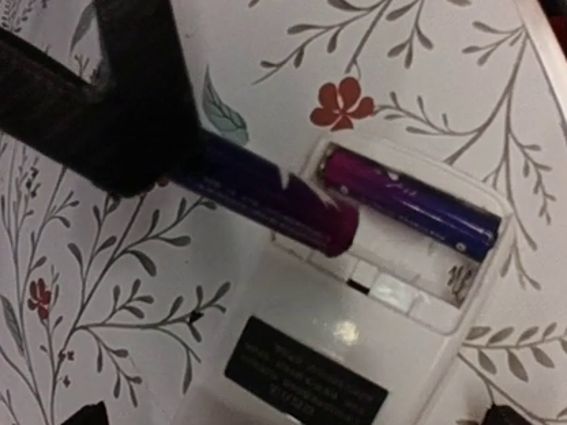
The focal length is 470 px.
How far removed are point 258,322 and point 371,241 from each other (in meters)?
0.033

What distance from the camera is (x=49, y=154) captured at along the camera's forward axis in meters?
0.059

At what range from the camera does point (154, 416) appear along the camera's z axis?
135 millimetres

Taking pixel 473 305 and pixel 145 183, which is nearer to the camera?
pixel 145 183

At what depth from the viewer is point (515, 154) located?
10.8cm

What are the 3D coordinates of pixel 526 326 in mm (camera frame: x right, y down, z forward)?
(59, 28, 101)

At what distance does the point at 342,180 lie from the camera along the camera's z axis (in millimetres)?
110

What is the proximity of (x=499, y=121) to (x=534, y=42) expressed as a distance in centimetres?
2.7

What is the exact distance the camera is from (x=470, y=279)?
95 mm

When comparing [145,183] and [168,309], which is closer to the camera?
[145,183]

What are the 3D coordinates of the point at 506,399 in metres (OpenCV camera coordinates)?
(0.054, 0.047, 0.099)

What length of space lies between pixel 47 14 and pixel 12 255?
11.4 centimetres

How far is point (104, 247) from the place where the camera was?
0.499 ft

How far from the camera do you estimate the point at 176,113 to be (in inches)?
2.44

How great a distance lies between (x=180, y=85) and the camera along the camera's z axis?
6.1 centimetres

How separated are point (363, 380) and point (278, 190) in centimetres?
5.1

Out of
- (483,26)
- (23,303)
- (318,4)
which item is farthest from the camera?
(23,303)
